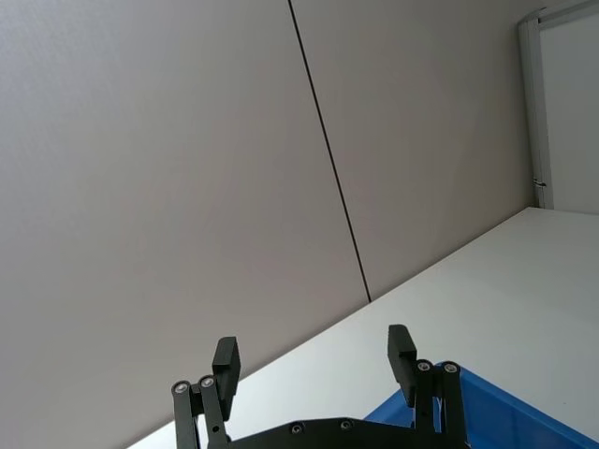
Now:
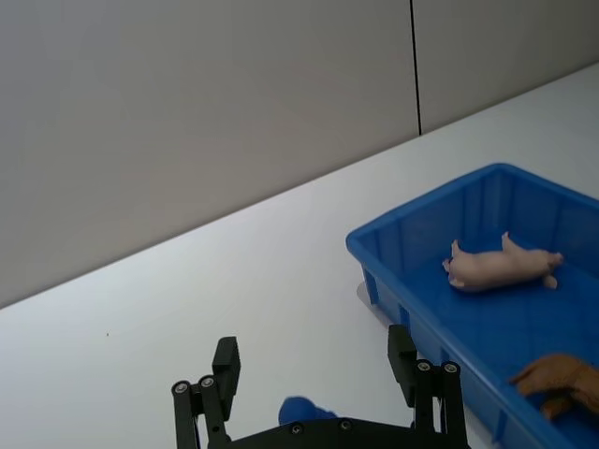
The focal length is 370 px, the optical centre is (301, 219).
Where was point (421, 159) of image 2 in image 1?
[373, 334]
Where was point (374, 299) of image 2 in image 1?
out of view
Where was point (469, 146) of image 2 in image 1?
[417, 315]
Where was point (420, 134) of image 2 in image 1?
[370, 300]
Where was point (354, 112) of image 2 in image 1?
[302, 292]
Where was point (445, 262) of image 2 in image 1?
out of view
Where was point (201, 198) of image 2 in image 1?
[145, 407]
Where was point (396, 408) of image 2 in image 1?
out of view
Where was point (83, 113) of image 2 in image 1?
[11, 341]
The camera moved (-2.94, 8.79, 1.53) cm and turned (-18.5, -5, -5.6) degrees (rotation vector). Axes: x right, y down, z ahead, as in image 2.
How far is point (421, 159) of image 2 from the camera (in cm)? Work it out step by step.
Match in image 1: (373, 334)
Lens distortion: small
With the camera's turn undone = (373, 334) rotated by (18.5, 5, 5.6) degrees = (397, 220)
Shift in y = 220 − 159 = 61 px
Pixels from centre = 220 − 219 = 1 px
Depth = (focal length × move down − pixels from centre × move ahead) ÷ shift = (370 × 8.79 − 1 × 1.53) ÷ 61 = (3252.3 − 1.53) ÷ 61 = 3250.77 ÷ 61 = 53.3 cm
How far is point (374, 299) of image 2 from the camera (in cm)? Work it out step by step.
Match in image 1: out of view, so can't triangulate
Estimated depth ≈ 33.1 cm
